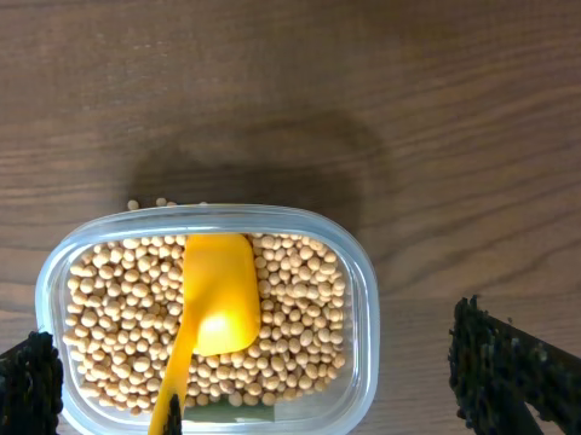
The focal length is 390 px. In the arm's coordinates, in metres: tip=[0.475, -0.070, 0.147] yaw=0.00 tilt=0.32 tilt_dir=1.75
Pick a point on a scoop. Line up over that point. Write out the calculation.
Scoop: at (220, 296)
Where the gripper would land: (253, 261)
Offset right in the picture ≈ -0.015 m
Offset up in the picture ≈ -0.012 m
Picture right, in the arm's axes = (cos(yaw), sin(yaw)) = (cos(0.00), sin(0.00)) = (1.000, 0.000)
Picture up, in the arm's axes = (-sin(yaw), cos(yaw)) = (0.000, 1.000)
Move = offset right · picture right + offset up · picture up = -0.015 · (1.000, 0.000) + (-0.012) · (0.000, 1.000) = (-0.015, -0.012) m
New position = tip + move = (0.475, -0.070) + (-0.015, -0.012) = (0.460, -0.082) m
Length of the move = √((-0.015)² + (-0.012)²) = 0.019 m
Lined up before moving (within 0.02 m)? 0.019 < 0.02, so yes
